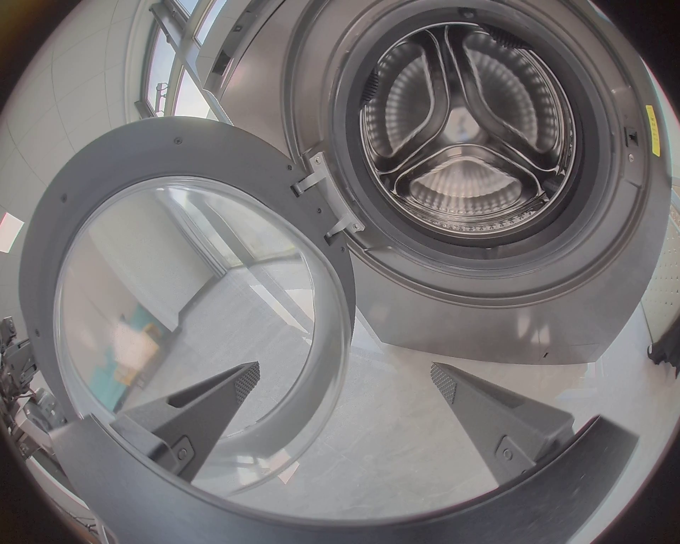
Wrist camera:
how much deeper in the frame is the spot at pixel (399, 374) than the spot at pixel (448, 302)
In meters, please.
0.167
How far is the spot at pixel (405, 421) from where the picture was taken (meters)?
0.326
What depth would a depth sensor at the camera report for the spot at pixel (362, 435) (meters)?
0.344
